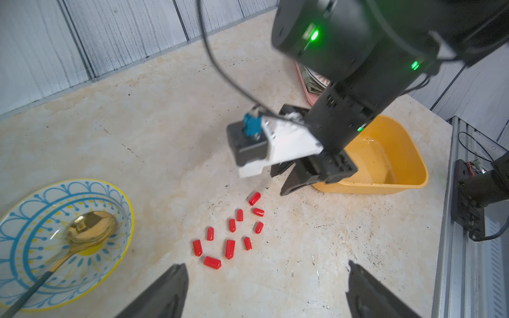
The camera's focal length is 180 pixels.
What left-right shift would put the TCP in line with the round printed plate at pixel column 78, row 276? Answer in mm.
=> Approximately 208 mm left.
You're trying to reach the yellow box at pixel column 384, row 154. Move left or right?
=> right
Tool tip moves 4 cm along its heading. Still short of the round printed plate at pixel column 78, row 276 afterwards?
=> Yes.
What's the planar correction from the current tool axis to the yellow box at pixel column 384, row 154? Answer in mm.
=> You'd move 293 mm right and 75 mm down.
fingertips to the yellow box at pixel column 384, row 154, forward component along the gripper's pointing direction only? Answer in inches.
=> Approx. 12.8 in.
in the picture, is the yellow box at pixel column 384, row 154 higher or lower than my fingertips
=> In the picture, the yellow box at pixel column 384, row 154 appears higher than the fingertips.
